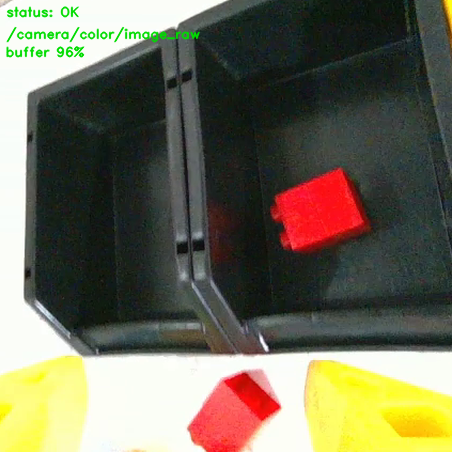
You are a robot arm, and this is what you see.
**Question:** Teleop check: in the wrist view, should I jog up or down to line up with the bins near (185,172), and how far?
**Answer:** up by 0.4 centimeters

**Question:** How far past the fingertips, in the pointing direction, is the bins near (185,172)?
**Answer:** 13.2 centimeters

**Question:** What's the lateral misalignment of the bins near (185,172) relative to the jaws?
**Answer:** left by 0.6 centimeters

